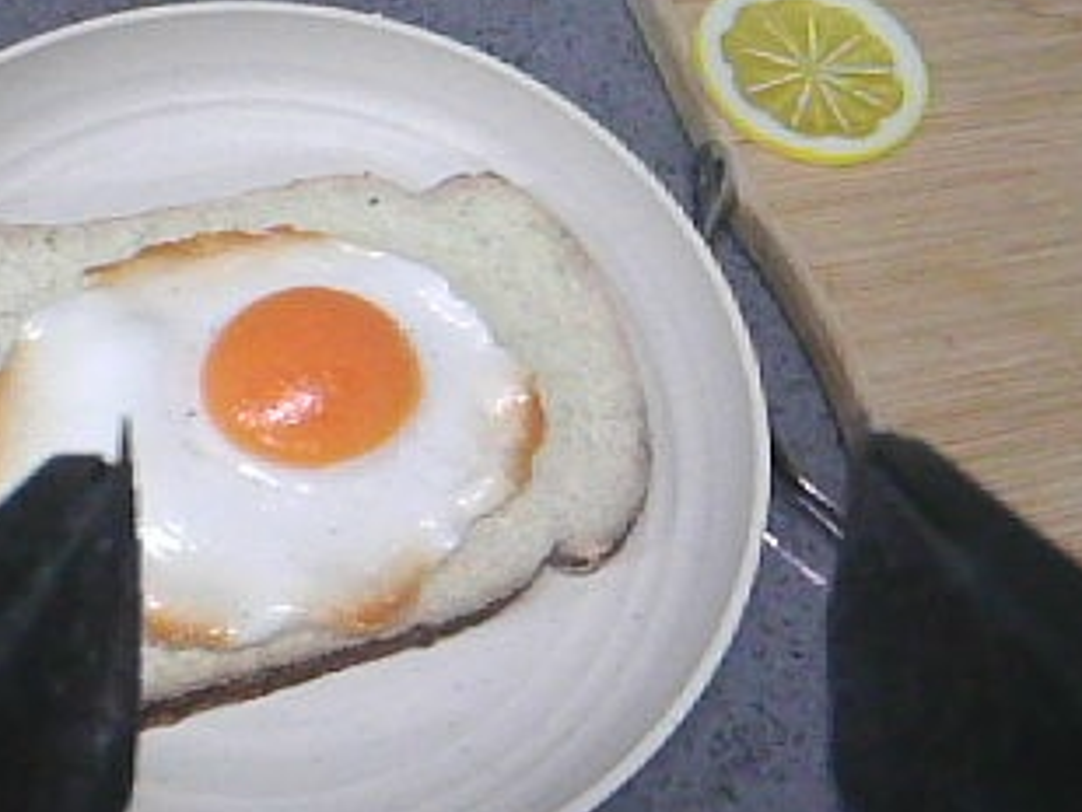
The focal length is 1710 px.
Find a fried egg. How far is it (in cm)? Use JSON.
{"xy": [323, 407], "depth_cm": 32.8}
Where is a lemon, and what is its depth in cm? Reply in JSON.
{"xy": [807, 64], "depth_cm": 42.1}
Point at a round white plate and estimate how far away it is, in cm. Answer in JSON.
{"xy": [386, 782], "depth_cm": 30.9}
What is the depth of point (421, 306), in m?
0.350
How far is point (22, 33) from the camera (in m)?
0.410
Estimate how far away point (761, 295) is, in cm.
39.5
